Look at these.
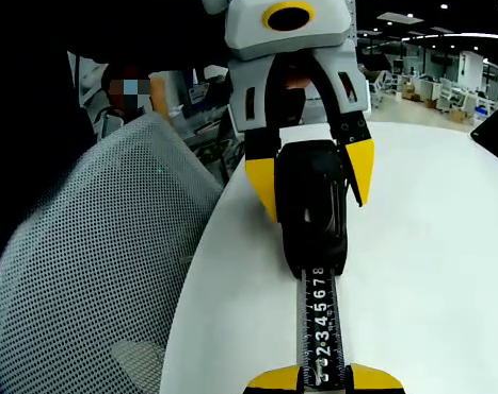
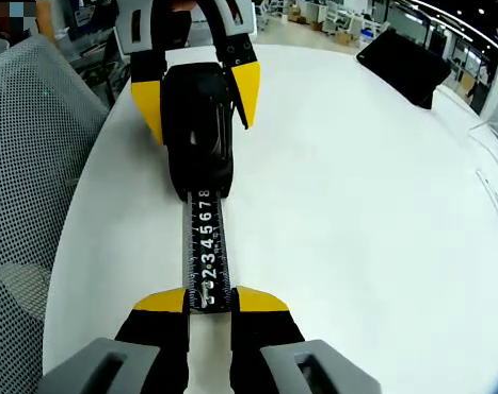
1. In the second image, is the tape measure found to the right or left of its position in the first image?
left
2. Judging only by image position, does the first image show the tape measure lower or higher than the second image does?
lower
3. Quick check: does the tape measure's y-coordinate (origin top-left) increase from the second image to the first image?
yes
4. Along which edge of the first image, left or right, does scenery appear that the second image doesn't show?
left
